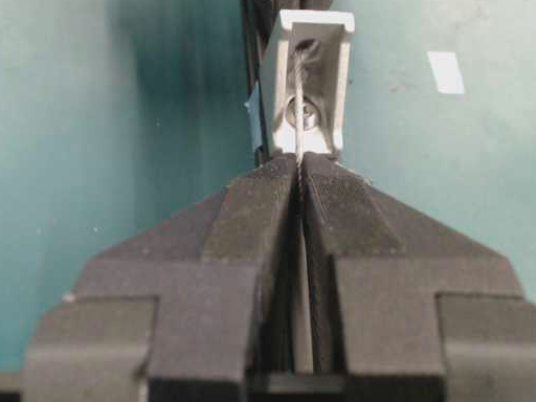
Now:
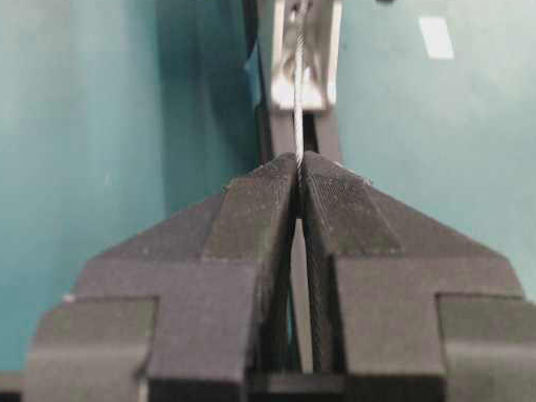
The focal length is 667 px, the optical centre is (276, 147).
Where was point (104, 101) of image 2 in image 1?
[96, 138]
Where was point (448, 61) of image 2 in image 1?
[458, 96]
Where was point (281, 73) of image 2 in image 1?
[284, 116]
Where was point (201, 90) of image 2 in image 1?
[199, 127]
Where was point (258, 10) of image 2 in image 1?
[260, 47]
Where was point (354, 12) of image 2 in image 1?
[362, 45]
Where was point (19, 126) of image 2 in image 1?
[5, 165]
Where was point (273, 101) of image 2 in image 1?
[275, 144]
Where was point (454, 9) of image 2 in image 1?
[465, 42]
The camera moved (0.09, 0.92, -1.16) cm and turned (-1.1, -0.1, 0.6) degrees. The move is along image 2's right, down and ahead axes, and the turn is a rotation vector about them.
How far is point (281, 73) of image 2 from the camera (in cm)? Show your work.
Same point in image 1: (284, 116)
Lens distortion: small
With the camera's turn undone = (284, 116) rotated by (1.1, 0.1, -0.6) degrees = (285, 103)
Shift in y = 103 - 73 = 30 px
Pixels from centre = 103 - 147 = -44 px
Depth = (focal length * move down - pixels from centre * move ahead) / shift = (667 * 0.92 - (-44) * (-1.16)) / 30 = (613.64 - 51.04) / 30 = 562.6 / 30 = 18.8 cm
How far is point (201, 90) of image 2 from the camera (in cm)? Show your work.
Same point in image 1: (199, 127)
Lens distortion: small
With the camera's turn undone = (199, 127) rotated by (1.1, 0.1, -0.6) degrees = (200, 115)
Shift in y = 115 - 90 = 25 px
Pixels from centre = 115 - 147 = -32 px
Depth = (focal length * move down - pixels from centre * move ahead) / shift = (667 * 0.92 - (-32) * (-1.16)) / 25 = (613.64 - 37.12) / 25 = 576.52 / 25 = 23.1 cm
